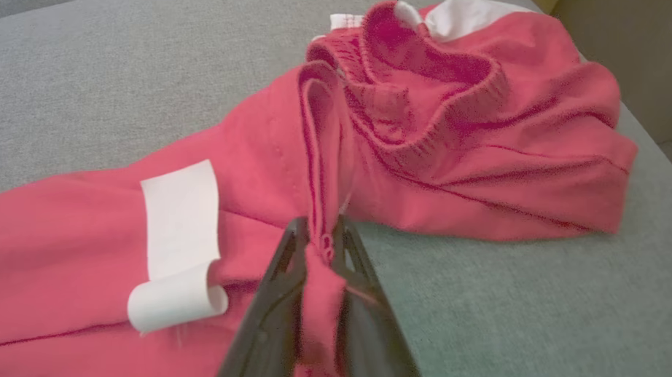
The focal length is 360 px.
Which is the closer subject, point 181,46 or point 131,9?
point 181,46

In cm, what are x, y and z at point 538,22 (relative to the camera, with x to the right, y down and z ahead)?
(13.1, -10.8, 23.9)

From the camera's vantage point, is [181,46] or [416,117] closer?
[416,117]

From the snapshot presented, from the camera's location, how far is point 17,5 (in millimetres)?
412

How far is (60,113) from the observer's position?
0.223m

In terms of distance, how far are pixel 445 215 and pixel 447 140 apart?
0.121 feet

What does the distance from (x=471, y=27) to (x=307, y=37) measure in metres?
0.112

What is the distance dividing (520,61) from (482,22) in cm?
4.0

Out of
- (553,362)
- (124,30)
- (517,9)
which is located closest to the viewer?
(553,362)

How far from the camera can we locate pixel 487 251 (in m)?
0.187

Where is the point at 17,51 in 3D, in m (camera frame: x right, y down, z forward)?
(-0.252, -0.109, 0.264)

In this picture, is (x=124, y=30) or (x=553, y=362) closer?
(x=553, y=362)

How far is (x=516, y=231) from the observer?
0.614 feet

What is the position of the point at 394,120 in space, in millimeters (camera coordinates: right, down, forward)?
(29, -34, 182)

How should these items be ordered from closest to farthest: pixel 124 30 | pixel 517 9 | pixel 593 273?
pixel 593 273 → pixel 517 9 → pixel 124 30

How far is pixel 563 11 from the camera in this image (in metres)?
0.586

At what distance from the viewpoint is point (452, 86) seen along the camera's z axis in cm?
18.9

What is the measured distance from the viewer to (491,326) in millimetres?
170

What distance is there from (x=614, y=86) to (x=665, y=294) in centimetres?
11.0

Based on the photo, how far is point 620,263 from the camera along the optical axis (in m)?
0.188

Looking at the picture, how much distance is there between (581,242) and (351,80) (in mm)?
148

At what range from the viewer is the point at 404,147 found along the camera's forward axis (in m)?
0.174

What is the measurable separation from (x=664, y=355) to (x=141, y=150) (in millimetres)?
291
